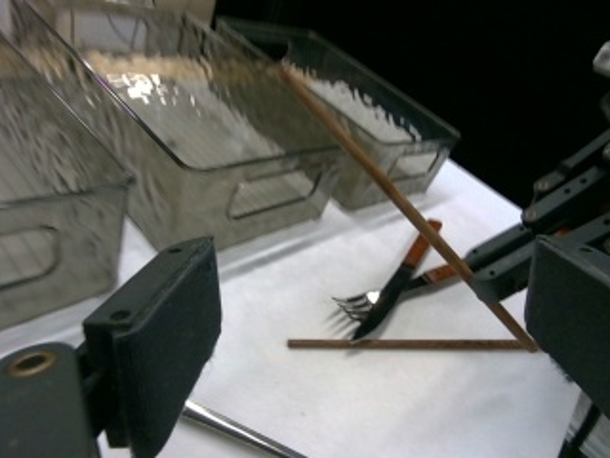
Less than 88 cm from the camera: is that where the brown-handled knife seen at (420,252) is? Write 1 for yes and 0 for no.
1

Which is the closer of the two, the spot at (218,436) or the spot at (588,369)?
The spot at (588,369)

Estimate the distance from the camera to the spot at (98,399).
7 cm

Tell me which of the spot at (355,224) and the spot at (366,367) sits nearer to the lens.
The spot at (366,367)

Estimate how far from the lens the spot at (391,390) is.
25 cm

